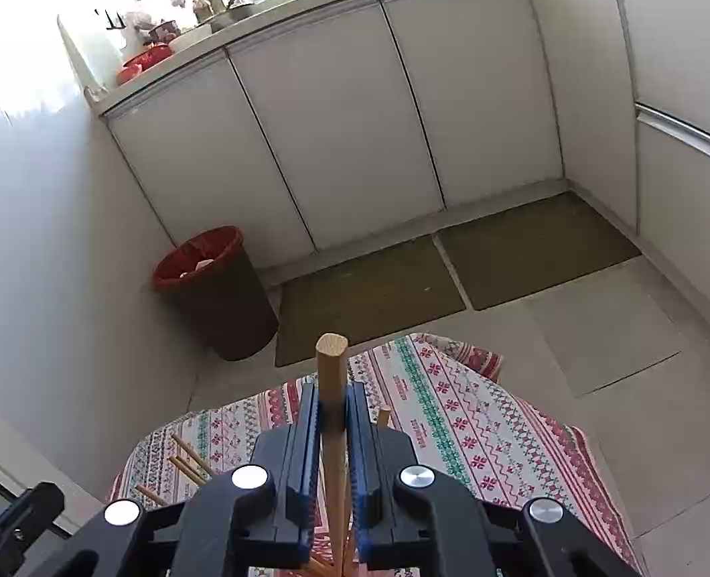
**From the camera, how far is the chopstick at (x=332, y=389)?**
approximately 11.5 centimeters

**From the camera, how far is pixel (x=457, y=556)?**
approximately 5.6 centimeters

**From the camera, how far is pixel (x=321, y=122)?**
approximately 100.3 centimeters

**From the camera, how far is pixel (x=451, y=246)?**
approximately 116.7 centimeters

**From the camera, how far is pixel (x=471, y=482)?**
approximately 37.4 centimeters

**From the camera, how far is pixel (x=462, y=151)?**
approximately 107.5 centimeters

